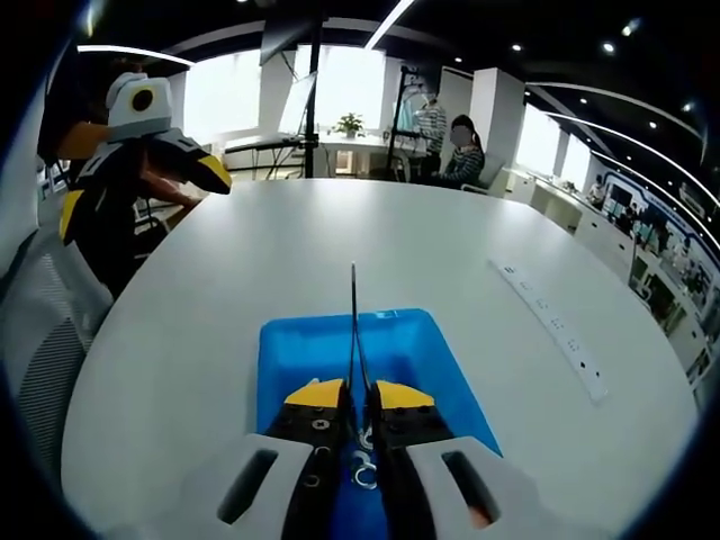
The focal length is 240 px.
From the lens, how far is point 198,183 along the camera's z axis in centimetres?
16.8

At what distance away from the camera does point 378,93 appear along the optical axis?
318.8 cm

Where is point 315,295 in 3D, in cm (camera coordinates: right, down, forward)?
(-5.0, 2.2, 25.3)

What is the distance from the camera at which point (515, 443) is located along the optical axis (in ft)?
0.408

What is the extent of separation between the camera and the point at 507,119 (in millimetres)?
2816

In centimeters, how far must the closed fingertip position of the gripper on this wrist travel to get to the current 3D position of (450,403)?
5.9

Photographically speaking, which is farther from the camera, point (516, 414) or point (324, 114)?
point (324, 114)

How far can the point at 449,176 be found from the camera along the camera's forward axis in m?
1.874

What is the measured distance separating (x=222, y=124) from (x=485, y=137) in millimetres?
4522

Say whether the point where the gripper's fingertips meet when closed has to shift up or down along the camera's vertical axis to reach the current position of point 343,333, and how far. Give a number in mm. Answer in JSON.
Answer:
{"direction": "up", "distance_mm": 20}

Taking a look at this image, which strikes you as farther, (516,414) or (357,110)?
(357,110)

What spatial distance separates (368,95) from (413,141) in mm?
2343

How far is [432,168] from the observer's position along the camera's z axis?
2119mm

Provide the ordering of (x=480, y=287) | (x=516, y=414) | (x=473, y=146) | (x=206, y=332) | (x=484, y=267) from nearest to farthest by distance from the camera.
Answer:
1. (x=516, y=414)
2. (x=206, y=332)
3. (x=480, y=287)
4. (x=484, y=267)
5. (x=473, y=146)

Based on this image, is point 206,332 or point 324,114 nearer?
point 206,332

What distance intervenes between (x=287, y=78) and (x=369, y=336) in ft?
14.754

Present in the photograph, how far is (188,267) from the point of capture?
0.267 m

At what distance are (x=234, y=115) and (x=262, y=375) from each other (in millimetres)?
4598

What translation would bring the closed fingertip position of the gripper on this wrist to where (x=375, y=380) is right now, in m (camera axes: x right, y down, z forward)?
(0.007, 0.022, 0.049)

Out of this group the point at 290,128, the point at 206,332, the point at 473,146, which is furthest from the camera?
the point at 473,146

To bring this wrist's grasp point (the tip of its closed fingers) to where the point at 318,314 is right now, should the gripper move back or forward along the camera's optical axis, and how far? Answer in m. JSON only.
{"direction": "forward", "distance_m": 0.105}

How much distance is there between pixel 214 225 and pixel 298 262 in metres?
0.216

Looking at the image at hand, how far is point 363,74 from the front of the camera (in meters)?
2.952

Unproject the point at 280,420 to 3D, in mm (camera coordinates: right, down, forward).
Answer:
(-28, 50, 67)

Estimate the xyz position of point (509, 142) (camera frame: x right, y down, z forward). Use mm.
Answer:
(2560, -2298, 3072)

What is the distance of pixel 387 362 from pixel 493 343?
119 millimetres

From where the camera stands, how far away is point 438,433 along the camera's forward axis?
61 mm
